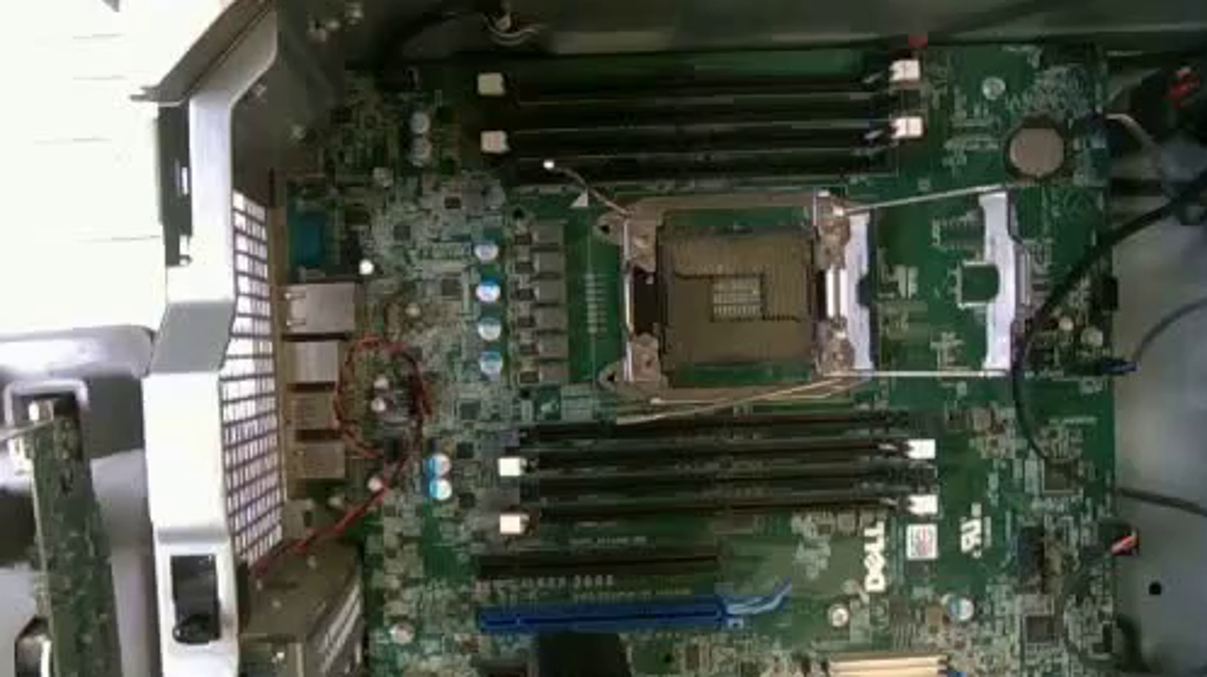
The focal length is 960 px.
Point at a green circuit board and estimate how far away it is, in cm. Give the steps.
Location: (406, 205)
Endpoints: (420, 454), (1112, 435)
Apparent size = √((1112 − 420)² + (454 − 435)²) = 692 px
Actual size ≈ 26.6 cm
Depth = focal length × actual size / apparent size = 960 × 26.6 / 692 = 36.9 cm
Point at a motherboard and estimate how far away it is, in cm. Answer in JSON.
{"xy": [649, 345], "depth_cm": 35.8}
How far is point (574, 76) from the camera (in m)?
0.36
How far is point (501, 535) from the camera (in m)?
0.36
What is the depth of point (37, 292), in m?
0.37
